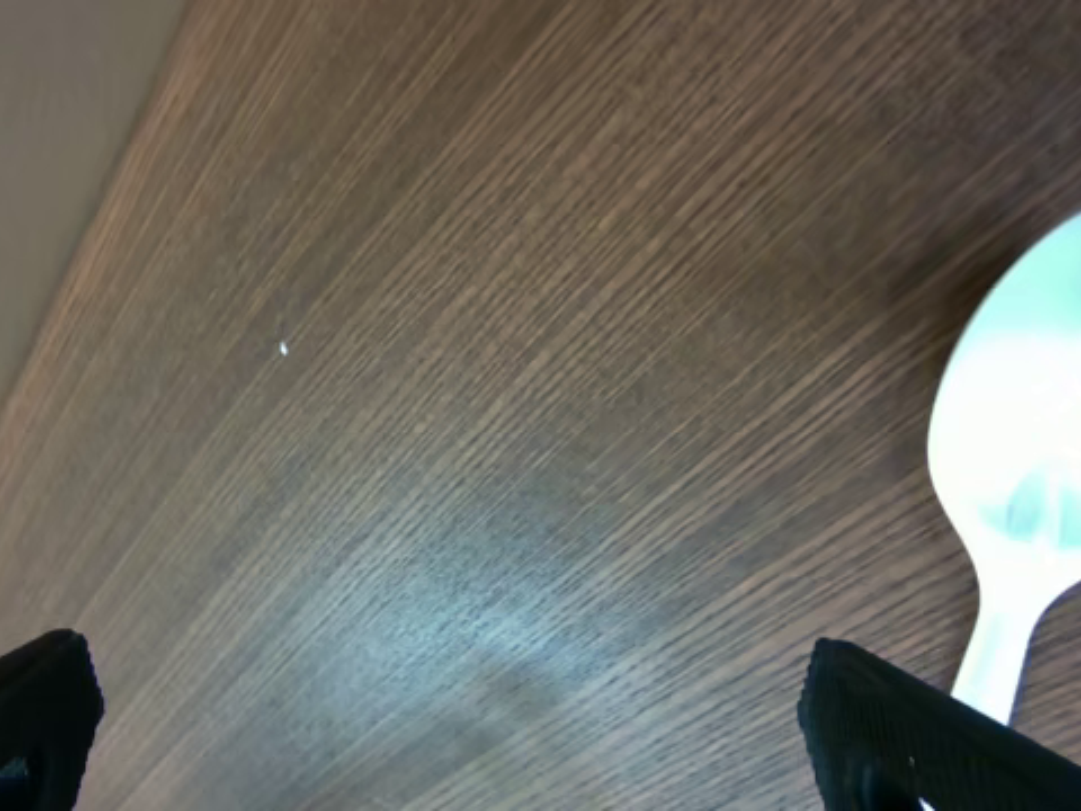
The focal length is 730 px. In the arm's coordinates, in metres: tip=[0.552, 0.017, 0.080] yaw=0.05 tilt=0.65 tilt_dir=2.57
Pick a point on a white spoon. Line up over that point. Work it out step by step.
White spoon: at (1052, 417)
Going straight down, the gripper lands at: (651, 529)
Error right in the image ≈ 0.072 m
Error up in the image ≈ 0.030 m
Image right, in the arm's axes = (cos(yaw), sin(yaw)) = (cos(0.05), sin(0.05)) = (0.999, 0.050)
Image up, in the arm's axes = (-sin(yaw), cos(yaw)) = (-0.050, 0.999)
Move = error right × image right + error up × image up = 0.072 × (0.999, 0.050) + 0.030 × (-0.050, 0.999) = (0.070, 0.034) m
New position = tip + move = (0.552, 0.017) + (0.070, 0.034) = (0.622, 0.051) m
Distance to move = √(0.070² + 0.034²) = 0.078 m
Lined up before moving (within 0.02 m)? 0.078 ≥ 0.02, so no
